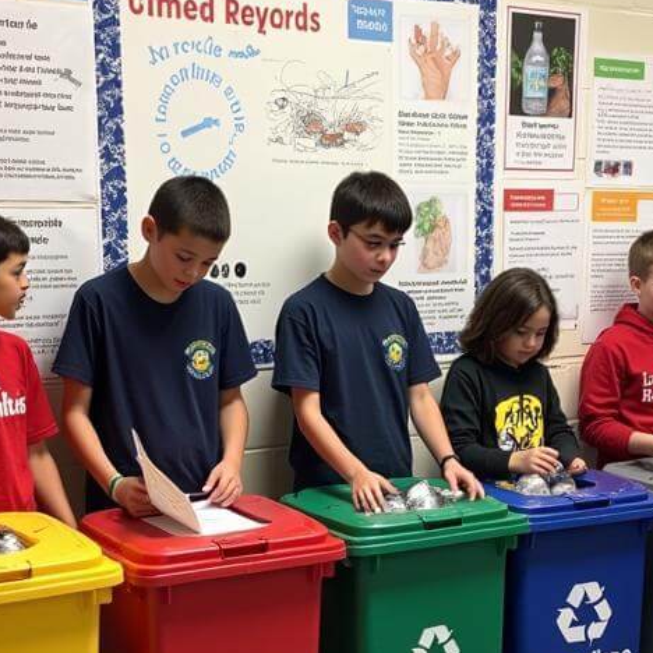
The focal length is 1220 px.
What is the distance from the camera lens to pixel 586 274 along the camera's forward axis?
3.76 meters

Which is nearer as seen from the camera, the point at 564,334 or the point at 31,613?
the point at 31,613

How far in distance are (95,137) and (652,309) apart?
1.73 meters

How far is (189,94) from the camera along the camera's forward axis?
10.1ft

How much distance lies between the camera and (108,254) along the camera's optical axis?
2.99 metres

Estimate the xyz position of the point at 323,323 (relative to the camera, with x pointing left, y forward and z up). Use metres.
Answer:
(0.01, 3.07, 0.01)

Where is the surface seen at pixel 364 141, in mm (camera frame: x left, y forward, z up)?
(-103, 3345, 492)

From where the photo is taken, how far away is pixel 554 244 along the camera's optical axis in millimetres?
3700

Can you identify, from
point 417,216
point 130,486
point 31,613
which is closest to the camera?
point 31,613

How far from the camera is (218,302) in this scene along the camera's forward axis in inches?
117

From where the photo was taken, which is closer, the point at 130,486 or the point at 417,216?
the point at 130,486

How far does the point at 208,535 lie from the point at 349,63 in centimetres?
142

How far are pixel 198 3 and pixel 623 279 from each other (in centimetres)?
159

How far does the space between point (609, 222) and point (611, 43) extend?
53 cm

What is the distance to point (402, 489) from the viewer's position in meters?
3.00

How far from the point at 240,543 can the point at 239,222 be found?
993mm

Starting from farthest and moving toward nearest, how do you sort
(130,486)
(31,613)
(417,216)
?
(417,216), (130,486), (31,613)

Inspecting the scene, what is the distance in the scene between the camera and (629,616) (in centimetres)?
305

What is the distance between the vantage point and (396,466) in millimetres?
3170

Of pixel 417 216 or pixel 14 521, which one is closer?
pixel 14 521

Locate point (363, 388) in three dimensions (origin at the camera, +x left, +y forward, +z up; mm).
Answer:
(-95, 3122, -161)

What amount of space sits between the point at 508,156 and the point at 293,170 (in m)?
0.72

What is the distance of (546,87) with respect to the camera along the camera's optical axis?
3647mm
